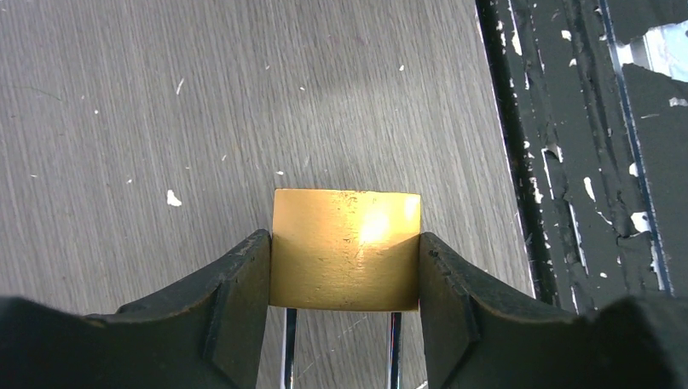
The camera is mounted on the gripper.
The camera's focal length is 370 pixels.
Find which of the black mounting rail @ x=583, y=142 and the brass padlock @ x=345, y=249 lies farther from the camera.
The black mounting rail
Find which of point x=396, y=125 and point x=396, y=293 lies farther from the camera.
Point x=396, y=125
Taking depth into account, what's the distance between the black mounting rail @ x=583, y=142 and point x=589, y=48?
54 mm
Looking at this photo, what's the depth of point x=113, y=115?
211 mm
